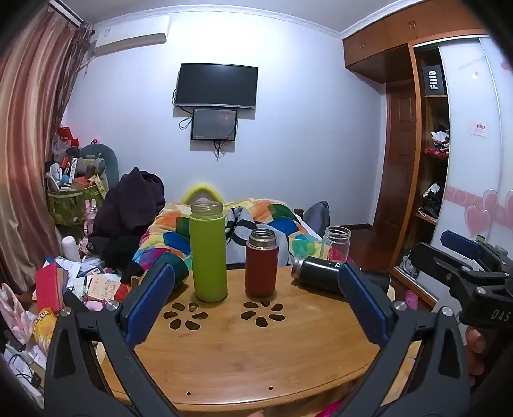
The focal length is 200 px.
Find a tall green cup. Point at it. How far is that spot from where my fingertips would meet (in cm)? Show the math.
Where the fingertips would meet: pixel (256, 258), depth ≈ 13.1 cm
Tall green cup: pixel (207, 217), depth ≈ 30.1 cm
Forward = object depth - fingertip depth = 30.1 - 13.1 = 17.0 cm
Right of the fingertips ≈ -7.6 cm
Down from the fingertips ≈ -1.9 cm
Distance = √(forward² + right² + down²) = √(17.0² + (-7.6)² + (-1.9)²) = 18.7 cm
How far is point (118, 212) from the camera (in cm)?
81.4
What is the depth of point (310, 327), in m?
0.27
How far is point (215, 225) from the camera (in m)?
0.31
